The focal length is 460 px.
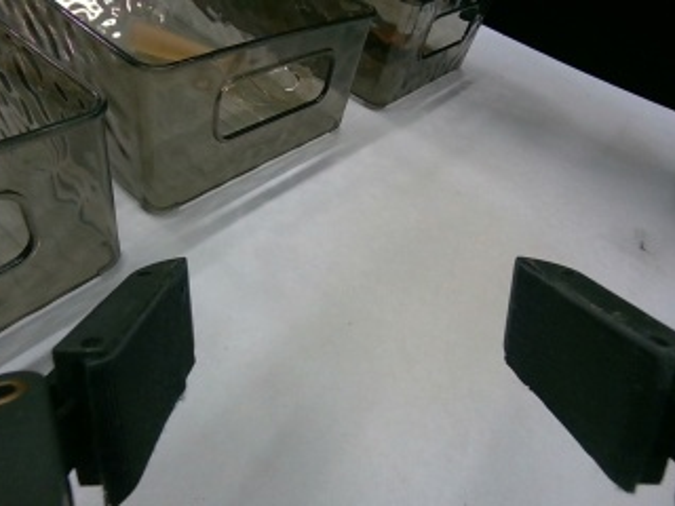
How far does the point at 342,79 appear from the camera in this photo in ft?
0.88

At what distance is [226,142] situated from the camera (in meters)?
0.22

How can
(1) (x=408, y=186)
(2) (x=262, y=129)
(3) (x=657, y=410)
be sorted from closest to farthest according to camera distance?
(3) (x=657, y=410) < (2) (x=262, y=129) < (1) (x=408, y=186)

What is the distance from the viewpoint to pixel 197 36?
0.35m

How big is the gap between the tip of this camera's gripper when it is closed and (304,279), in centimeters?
10.3

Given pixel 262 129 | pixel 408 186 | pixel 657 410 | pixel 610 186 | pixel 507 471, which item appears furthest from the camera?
pixel 610 186

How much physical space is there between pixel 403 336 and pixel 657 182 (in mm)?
287

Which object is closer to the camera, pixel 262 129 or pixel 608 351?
pixel 608 351

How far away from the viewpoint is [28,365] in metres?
0.16

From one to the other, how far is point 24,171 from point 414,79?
0.29m

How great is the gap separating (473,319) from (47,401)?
0.637 feet

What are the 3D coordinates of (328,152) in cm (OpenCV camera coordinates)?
(-0.6, -6.3, 28.7)

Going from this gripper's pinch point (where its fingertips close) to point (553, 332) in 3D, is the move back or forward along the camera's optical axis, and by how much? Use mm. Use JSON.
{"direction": "back", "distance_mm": 27}

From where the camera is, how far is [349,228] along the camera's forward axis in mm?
245

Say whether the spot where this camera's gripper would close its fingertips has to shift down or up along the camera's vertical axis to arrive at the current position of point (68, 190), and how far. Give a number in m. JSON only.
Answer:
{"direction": "up", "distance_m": 0.028}

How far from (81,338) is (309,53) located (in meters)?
0.20

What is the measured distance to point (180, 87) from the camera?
177mm

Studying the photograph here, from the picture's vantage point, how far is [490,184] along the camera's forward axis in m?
0.31

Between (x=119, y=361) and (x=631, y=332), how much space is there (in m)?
0.08

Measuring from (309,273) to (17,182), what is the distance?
12.3 centimetres

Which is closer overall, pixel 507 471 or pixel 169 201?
pixel 507 471

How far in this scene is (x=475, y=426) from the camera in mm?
185

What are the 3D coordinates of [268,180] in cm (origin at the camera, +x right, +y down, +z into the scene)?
(-3.9, -4.1, 25.6)

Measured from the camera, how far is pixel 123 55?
6.48 inches

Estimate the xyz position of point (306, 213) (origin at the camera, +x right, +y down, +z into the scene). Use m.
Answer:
(-0.017, -0.021, 0.245)

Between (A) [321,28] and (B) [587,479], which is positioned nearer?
(B) [587,479]

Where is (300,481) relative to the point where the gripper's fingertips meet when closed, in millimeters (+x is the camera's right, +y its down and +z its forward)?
(-16, 70, 41)
